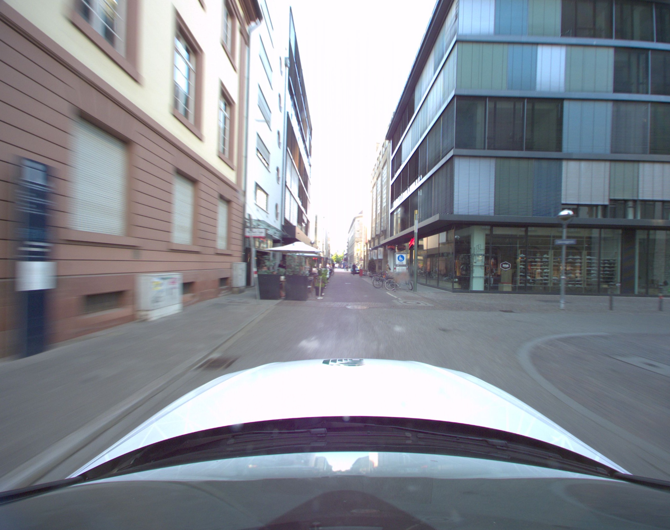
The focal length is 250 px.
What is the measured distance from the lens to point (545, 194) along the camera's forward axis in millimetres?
14597

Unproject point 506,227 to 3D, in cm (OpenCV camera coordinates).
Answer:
(927, -198, 1389)

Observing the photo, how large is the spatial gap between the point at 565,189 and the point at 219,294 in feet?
60.6

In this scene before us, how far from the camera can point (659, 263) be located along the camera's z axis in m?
15.1

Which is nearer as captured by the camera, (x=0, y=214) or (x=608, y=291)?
(x=0, y=214)

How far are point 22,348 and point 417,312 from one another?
28.0 ft

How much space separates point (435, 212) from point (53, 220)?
1654 centimetres

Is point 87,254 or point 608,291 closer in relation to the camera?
point 87,254

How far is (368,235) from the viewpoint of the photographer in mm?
52248

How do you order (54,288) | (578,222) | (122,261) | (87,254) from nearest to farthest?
(54,288) → (87,254) → (122,261) → (578,222)

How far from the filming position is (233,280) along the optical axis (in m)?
11.3

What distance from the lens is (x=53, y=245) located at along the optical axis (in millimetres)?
3865

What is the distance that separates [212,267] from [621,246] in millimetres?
21302

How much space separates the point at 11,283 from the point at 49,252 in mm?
576

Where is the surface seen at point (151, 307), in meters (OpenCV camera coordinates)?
(-4.43, 1.01, 5.91)

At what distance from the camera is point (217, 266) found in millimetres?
9985

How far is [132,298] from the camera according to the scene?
229 inches

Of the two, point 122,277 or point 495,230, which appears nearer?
point 122,277

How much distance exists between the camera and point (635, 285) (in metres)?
14.3

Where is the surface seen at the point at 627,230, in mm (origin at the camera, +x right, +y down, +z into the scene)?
(16046, -1797, 13958)

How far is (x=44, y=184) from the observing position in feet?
12.5

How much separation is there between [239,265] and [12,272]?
25.2 ft

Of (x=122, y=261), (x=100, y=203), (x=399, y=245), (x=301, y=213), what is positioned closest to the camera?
(x=100, y=203)
